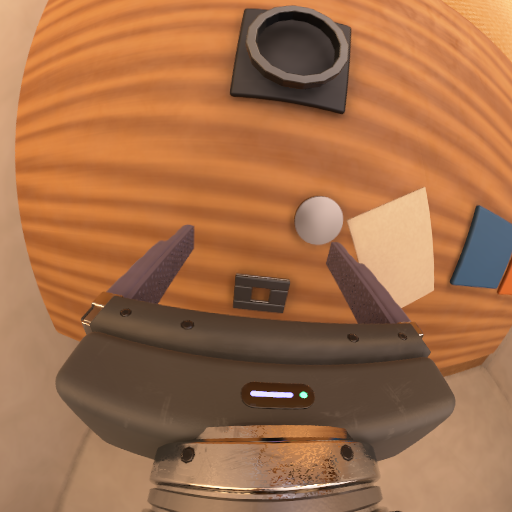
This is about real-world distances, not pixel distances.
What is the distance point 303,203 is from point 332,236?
60 millimetres

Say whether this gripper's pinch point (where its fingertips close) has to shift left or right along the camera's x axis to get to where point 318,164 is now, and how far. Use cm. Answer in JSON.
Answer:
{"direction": "right", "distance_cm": 7.1}

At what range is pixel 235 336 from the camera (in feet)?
0.226

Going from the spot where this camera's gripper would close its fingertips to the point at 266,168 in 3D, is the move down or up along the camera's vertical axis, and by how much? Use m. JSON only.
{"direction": "up", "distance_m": 0.096}

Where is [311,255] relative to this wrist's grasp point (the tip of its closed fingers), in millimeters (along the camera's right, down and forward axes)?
(71, 10, 96)

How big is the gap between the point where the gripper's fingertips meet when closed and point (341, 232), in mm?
138

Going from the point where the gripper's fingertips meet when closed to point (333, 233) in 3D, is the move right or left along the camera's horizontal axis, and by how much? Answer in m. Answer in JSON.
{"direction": "right", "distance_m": 0.096}

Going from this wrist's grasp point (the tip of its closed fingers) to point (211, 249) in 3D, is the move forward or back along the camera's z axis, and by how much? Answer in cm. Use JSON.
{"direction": "forward", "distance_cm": 9.5}

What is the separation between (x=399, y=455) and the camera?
1061 millimetres

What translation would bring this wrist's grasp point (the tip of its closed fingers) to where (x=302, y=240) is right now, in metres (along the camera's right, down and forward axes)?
(0.056, -0.010, 0.087)

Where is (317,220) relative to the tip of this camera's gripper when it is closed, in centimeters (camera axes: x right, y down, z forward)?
(7.2, -3.5, 6.7)

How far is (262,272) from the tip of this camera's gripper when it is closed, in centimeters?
11.3

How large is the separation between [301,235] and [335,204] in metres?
0.059

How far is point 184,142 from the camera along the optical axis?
0.244 metres

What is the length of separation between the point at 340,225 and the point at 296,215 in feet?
0.199

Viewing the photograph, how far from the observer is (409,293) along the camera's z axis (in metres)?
0.327

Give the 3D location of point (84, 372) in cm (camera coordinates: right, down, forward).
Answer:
(-4.7, 3.2, 4.3)

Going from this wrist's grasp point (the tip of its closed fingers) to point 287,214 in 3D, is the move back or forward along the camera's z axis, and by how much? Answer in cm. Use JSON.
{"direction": "forward", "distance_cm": 7.3}

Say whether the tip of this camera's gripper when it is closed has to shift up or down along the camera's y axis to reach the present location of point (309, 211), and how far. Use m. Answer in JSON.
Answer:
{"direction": "up", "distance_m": 0.045}

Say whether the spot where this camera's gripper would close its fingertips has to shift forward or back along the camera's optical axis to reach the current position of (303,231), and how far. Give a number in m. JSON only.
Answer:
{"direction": "forward", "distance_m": 0.073}
